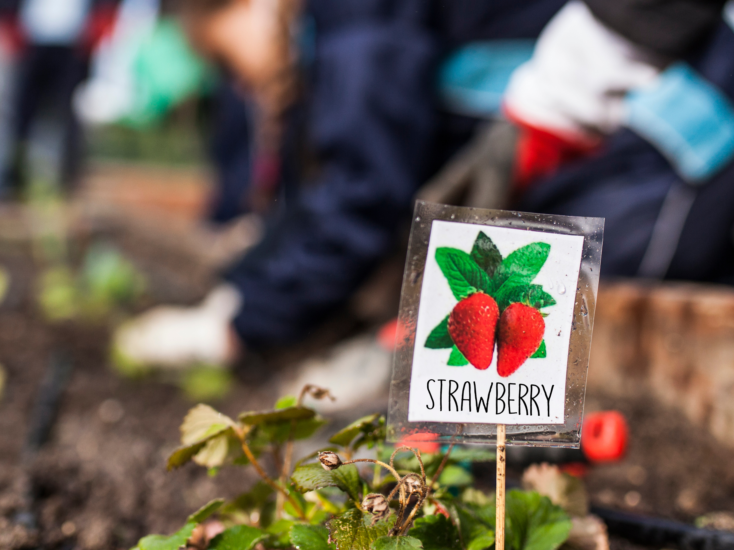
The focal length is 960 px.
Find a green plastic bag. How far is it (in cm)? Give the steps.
Pixel: (165, 73)
Opposite edges: (145, 125), (181, 26)
Apparent size = √((181 - 145)² + (125 - 26)²) = 105 px
Real size ≈ 20.3 cm
Depth = focal length · real size / apparent size = 960 · 20.3 / 105 = 185.6 cm
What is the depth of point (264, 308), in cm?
113.3
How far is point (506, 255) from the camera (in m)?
0.55
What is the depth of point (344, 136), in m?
1.11
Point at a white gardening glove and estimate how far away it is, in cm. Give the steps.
Pixel: (578, 78)
Opposite edges: (512, 121), (631, 43)
Apparent size = √((631 - 512)² + (121 - 43)²) = 142 px
Real size ≈ 13.0 cm
Depth = focal length · real size / apparent size = 960 · 13.0 / 142 = 87.9 cm
